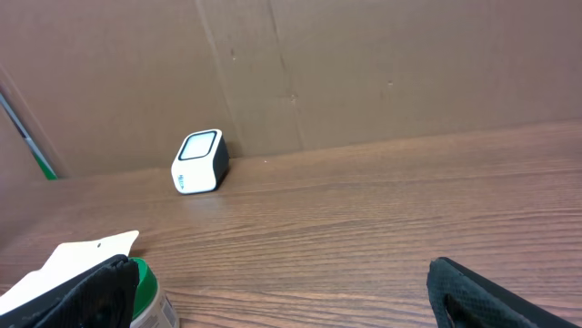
Prompt: If x were measured leftward from the right edge, which of the barcode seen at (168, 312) and the image centre would have the higher x, the object or the centre?
Response: The object

Prompt: If the gripper must move away from the barcode, should it shift right or left in this view?
Response: Right

